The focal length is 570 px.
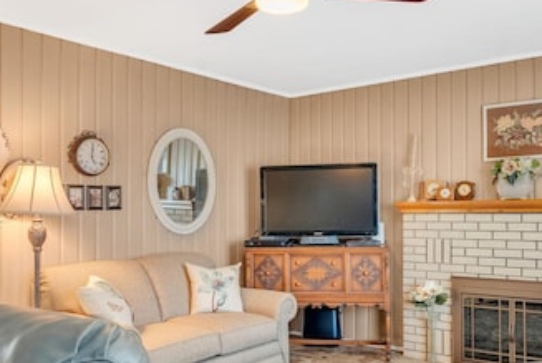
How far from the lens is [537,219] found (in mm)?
4188

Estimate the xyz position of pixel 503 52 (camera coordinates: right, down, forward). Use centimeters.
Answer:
(175, -97, 427)

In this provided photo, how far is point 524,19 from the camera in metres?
3.55

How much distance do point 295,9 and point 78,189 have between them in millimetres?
2203

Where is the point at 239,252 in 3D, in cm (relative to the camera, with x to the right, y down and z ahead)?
(-29, 67, 525)

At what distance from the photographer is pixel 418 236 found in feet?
15.7

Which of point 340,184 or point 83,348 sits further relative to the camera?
point 340,184

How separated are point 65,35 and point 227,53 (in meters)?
1.14

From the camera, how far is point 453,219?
181 inches

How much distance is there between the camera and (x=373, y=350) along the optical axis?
4.96 metres

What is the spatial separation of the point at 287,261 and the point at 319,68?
5.35ft

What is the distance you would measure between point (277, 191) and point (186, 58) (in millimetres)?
1376

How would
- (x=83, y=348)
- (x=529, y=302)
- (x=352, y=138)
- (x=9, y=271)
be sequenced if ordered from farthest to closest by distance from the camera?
1. (x=352, y=138)
2. (x=529, y=302)
3. (x=9, y=271)
4. (x=83, y=348)

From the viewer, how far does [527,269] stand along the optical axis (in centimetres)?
422

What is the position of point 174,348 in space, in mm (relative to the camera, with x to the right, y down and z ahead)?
(-550, 967, 3246)

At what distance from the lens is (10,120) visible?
11.9ft

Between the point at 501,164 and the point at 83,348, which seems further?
the point at 501,164

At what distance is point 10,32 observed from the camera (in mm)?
3657

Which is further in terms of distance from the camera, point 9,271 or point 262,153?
point 262,153

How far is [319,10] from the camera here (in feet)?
11.2

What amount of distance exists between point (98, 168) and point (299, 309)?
219 cm

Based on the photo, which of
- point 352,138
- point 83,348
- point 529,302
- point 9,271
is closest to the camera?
point 83,348

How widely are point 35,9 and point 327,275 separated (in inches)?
112
